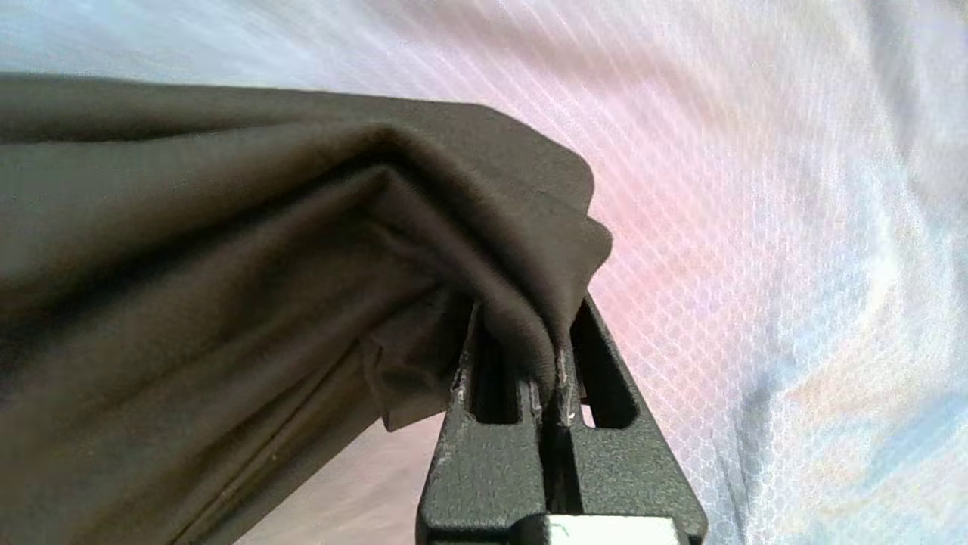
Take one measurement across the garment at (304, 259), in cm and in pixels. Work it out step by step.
Real size: about 12.0 cm
Edge pixels: (303, 478), (305, 93)
Apparent size = sqrt((305 - 303)^2 + (478 - 93)^2) = 385 px
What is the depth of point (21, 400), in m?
0.121
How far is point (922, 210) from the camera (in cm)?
28.7
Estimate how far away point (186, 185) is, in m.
0.123
